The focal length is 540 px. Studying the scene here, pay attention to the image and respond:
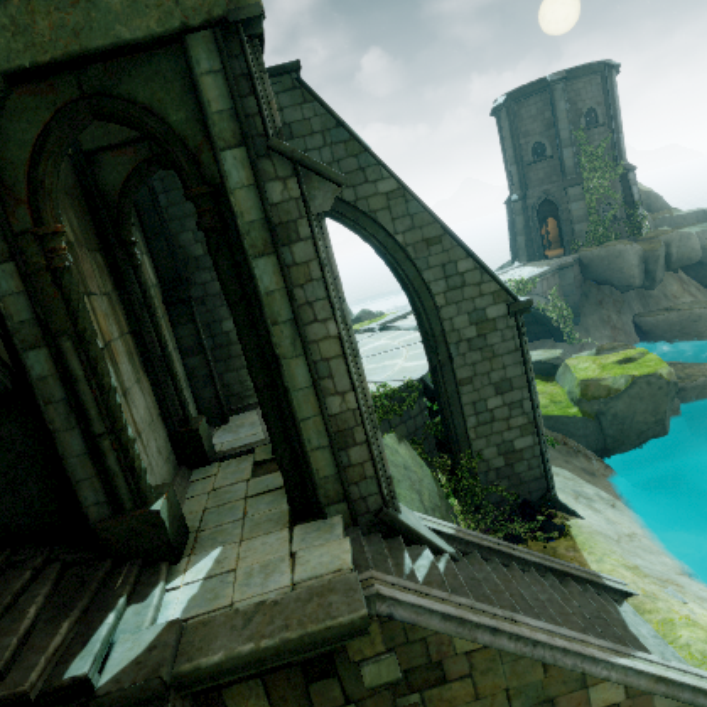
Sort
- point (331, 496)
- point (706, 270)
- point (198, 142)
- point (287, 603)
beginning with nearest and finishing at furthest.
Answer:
point (287, 603) < point (198, 142) < point (331, 496) < point (706, 270)

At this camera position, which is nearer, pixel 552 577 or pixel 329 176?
pixel 329 176

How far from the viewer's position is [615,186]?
3160 centimetres

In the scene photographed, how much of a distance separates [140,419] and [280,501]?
3.29 m

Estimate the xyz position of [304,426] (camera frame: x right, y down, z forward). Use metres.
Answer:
(-0.75, 1.11, 8.10)

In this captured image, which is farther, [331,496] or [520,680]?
[331,496]

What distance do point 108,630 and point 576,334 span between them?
91.4 ft

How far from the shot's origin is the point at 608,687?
23.1ft

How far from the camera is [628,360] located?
1838 centimetres

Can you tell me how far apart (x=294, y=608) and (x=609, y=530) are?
33.0 feet

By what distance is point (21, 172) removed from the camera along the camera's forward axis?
7.07 m

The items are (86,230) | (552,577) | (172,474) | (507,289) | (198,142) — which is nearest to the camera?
(198,142)

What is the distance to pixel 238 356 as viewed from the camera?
16.2m

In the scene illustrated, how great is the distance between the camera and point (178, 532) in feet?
27.5

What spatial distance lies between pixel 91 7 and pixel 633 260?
2880cm

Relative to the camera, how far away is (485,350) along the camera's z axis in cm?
1254

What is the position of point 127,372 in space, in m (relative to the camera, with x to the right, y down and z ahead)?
(-4.39, 0.37, 10.35)

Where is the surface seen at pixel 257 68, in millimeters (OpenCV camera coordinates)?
(-1309, -3834, 7404)

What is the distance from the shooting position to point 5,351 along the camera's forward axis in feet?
25.4

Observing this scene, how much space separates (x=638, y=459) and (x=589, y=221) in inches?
677

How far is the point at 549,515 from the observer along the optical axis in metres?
12.5

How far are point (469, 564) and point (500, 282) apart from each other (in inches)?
245

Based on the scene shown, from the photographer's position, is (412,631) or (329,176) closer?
(412,631)
